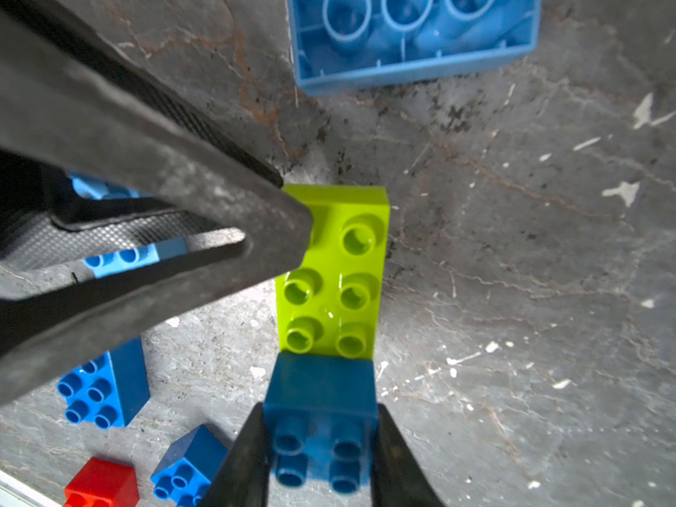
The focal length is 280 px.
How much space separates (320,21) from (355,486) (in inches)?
4.95

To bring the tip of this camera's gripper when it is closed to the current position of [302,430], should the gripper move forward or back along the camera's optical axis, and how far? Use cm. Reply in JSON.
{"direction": "back", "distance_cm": 1.8}

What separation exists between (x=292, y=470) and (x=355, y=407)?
0.083ft

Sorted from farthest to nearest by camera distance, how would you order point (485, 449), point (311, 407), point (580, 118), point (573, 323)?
point (485, 449)
point (573, 323)
point (580, 118)
point (311, 407)

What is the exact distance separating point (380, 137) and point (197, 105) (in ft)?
0.24

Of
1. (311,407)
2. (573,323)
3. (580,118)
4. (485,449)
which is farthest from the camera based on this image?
(485,449)

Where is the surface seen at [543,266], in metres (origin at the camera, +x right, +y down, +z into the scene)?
(0.083, 0.005, 0.119)

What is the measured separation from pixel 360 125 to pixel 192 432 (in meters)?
0.18

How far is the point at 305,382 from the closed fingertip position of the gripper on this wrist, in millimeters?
19

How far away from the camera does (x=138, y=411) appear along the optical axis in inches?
5.90

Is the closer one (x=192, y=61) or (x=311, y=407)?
(x=311, y=407)

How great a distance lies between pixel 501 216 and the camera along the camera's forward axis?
114 mm

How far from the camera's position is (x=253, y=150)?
0.11m

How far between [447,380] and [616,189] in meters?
0.10

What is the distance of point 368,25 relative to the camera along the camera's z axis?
7.7 cm

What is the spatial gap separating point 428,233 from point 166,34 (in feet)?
0.40

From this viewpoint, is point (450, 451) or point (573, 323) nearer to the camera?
point (573, 323)

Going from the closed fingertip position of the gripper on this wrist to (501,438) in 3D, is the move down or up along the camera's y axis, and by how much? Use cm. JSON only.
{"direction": "down", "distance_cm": 3.7}

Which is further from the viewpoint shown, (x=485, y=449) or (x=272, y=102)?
(x=485, y=449)

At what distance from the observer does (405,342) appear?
0.13 meters

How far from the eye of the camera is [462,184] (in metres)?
0.11

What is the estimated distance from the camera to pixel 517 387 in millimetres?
138

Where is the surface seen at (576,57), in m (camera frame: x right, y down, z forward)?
(0.077, -0.059, 0.096)

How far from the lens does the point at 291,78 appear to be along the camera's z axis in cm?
10.3

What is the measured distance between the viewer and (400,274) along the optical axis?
124mm

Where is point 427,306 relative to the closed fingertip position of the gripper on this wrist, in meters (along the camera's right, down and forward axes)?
(0.043, -0.029, 0.033)

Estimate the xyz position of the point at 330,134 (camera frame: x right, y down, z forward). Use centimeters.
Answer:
(-0.3, -4.2, 10.8)
